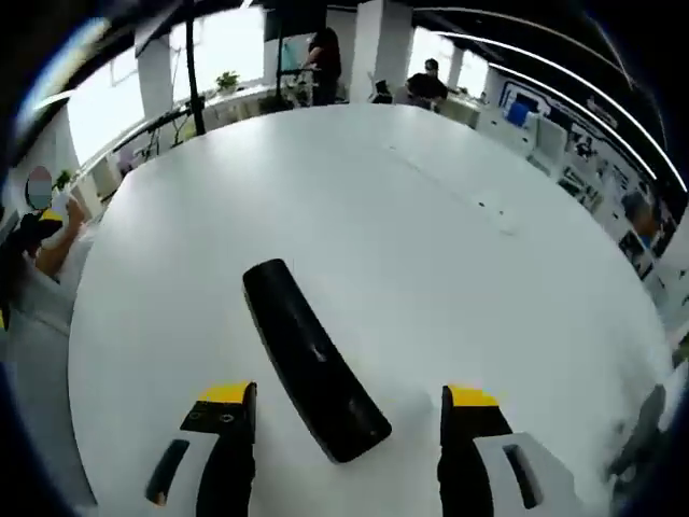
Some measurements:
Give a pixel on a remote, and its distance along the optical axis in centimetres.
(312, 359), 12.8 cm
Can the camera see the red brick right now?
no
